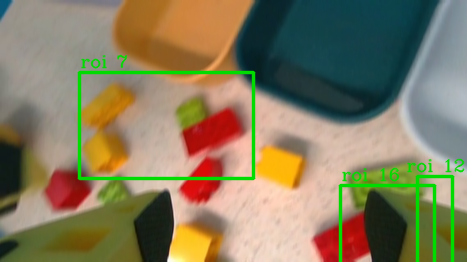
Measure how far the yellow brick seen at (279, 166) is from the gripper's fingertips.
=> Approximately 22.0 centimetres.
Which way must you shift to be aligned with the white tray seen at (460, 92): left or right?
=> I'm going with right.
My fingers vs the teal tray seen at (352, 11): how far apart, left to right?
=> Something like 9.8 centimetres right.
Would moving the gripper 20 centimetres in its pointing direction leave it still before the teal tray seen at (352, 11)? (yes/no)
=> yes
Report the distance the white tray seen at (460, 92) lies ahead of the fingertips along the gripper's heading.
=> About 20.8 centimetres, forward only.
